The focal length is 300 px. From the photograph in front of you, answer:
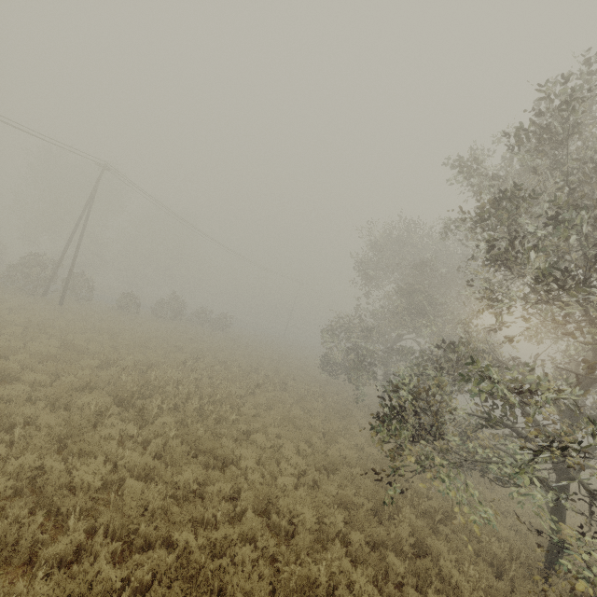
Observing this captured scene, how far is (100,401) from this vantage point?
9.23 m

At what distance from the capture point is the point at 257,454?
9.95 meters

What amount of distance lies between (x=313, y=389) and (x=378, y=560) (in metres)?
14.2

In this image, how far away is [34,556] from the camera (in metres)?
4.84

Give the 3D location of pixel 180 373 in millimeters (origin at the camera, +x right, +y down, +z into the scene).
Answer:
(-5982, 3807, 15133)

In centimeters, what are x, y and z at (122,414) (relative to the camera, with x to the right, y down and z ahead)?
(-562, 371, 954)

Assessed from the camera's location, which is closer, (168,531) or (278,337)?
(168,531)

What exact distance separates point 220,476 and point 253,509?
1140mm

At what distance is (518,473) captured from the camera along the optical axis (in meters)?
4.63

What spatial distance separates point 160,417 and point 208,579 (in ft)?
19.7

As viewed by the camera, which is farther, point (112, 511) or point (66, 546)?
point (112, 511)

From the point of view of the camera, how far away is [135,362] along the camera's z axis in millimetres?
15312

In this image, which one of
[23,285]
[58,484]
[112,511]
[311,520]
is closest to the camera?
[112,511]

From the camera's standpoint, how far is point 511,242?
5512 millimetres

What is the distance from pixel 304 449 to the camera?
10695 mm

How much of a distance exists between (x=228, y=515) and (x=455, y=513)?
7983 mm

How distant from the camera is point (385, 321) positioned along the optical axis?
1991 centimetres

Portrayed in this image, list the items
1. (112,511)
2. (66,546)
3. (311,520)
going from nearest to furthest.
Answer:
1. (66,546)
2. (112,511)
3. (311,520)

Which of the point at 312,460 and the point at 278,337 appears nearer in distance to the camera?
the point at 312,460

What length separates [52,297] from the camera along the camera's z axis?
81.3 ft
